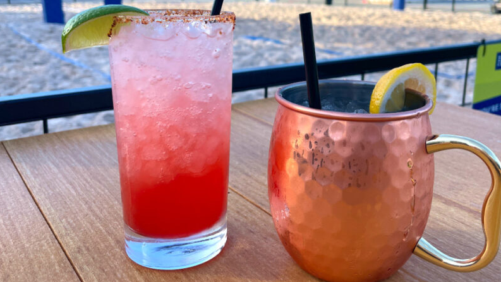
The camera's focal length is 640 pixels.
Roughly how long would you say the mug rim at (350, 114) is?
0.080m
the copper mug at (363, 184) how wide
0.131m
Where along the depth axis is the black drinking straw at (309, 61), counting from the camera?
0.360m
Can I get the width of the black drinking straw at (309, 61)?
0.006m
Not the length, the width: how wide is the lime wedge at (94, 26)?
0.023m
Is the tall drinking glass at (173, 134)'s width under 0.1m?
Yep
